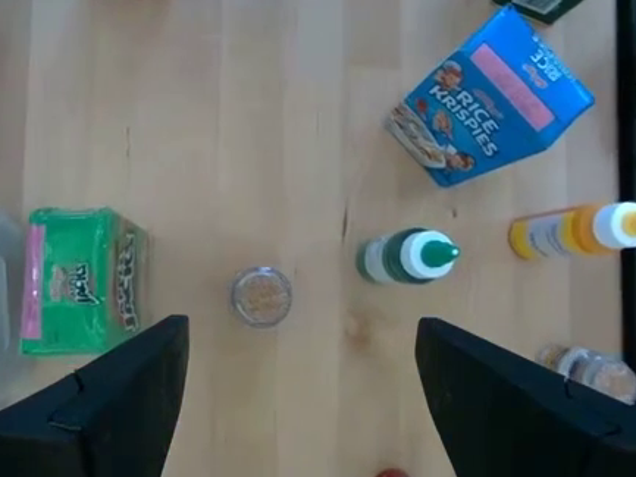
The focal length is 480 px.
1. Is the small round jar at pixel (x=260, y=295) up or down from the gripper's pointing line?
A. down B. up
A. down
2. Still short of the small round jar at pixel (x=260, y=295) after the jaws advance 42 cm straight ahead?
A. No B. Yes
A. No
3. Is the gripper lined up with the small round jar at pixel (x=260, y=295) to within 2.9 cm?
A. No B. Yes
A. No
